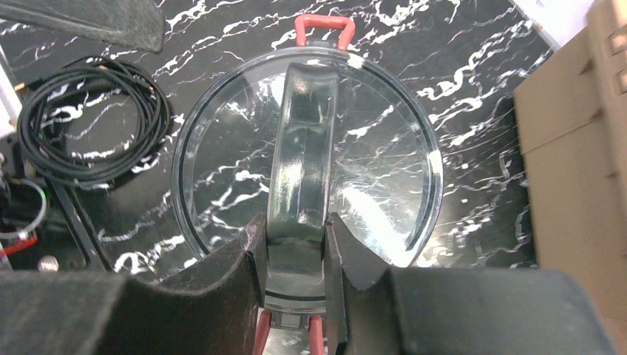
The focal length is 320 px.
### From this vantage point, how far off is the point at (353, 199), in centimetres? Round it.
~16cm

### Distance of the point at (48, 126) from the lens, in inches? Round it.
~16in

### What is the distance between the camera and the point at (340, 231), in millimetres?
~115mm

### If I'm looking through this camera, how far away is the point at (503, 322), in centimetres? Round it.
~3cm

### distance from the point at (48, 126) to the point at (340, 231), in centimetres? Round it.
~47cm

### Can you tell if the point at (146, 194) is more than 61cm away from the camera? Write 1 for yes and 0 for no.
0

